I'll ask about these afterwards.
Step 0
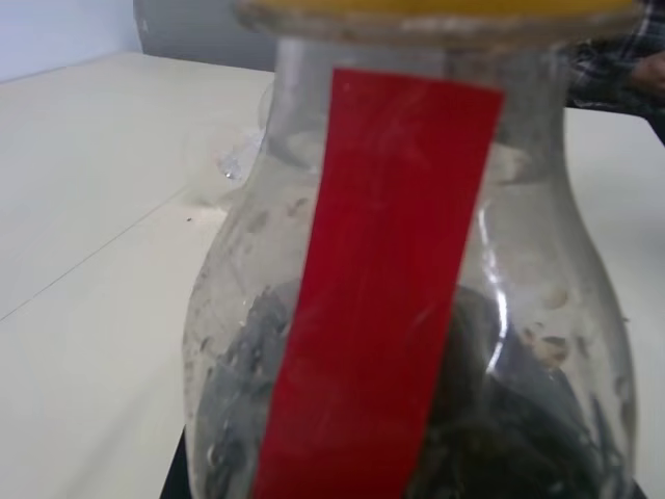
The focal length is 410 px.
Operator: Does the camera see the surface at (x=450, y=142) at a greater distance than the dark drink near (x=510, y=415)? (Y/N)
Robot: Y
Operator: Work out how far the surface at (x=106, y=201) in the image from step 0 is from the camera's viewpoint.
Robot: about 34 cm
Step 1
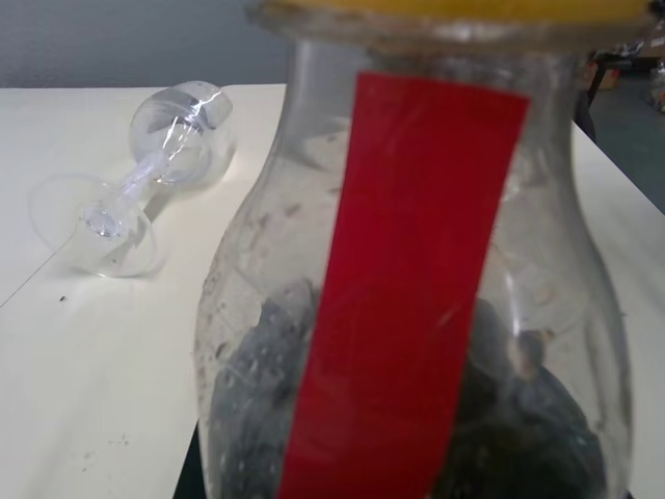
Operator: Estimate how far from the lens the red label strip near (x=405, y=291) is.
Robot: about 10 cm
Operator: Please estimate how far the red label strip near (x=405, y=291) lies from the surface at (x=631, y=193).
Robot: about 33 cm
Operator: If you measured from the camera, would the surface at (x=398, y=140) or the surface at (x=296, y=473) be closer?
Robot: the surface at (x=296, y=473)
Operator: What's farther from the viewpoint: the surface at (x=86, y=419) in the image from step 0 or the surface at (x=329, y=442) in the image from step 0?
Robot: the surface at (x=86, y=419) in the image from step 0
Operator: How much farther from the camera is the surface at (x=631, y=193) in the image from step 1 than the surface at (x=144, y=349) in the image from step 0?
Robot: 11 cm
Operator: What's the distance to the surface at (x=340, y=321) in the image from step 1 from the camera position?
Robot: about 10 cm
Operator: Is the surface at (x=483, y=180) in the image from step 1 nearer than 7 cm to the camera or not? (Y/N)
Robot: N
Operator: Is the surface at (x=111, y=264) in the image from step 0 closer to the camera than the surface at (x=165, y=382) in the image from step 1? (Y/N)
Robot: N
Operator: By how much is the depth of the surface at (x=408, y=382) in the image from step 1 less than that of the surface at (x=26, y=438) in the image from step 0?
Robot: 9 cm
